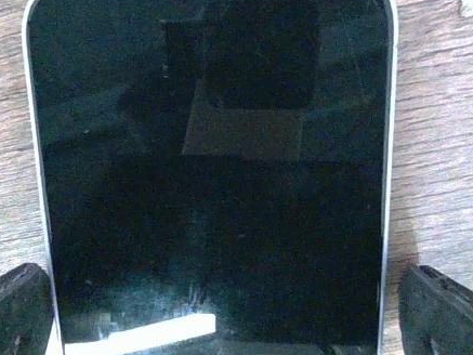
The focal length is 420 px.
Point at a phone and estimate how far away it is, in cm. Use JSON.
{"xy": [212, 101], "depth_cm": 8.1}
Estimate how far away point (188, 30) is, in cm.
7.9
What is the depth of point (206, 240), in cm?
8.7
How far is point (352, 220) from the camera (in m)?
0.085
